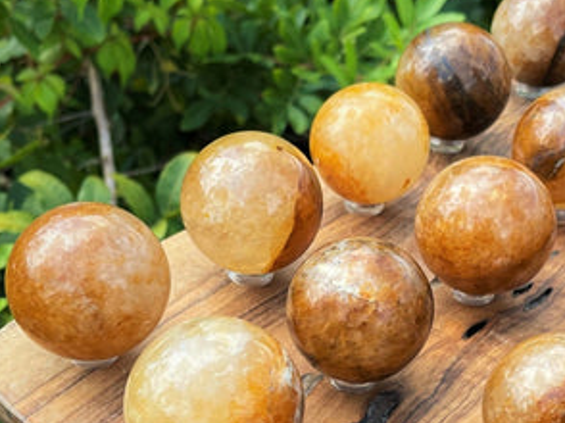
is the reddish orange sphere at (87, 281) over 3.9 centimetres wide Yes
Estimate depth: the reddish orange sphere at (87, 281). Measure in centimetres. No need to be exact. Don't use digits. Forty-eight centimetres
